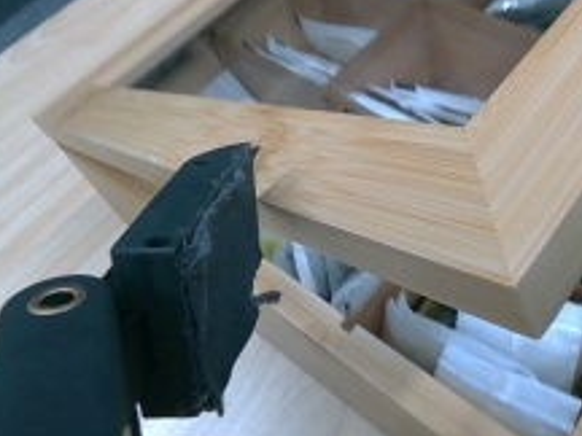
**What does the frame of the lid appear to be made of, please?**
It appears to be made of light-coloured wood, possibly bamboo.

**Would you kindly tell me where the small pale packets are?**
They are inside the compartments of the box, beneath the raised lid.

**From the camera, how far is the point at (265, 343)? [cm] Answer in JSON.**
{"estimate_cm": 26.1}

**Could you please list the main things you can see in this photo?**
A black gripper, a wooden box with a partly open windowed lid, and small paper packets are in view.

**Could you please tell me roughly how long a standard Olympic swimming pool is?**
50 metres

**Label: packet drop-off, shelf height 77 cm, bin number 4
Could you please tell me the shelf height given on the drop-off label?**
The shelf height on the label is 77 cm.

**Estimate the camera's range to the point at (286, 372). [cm] Answer in JSON.**
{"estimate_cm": 25.1}

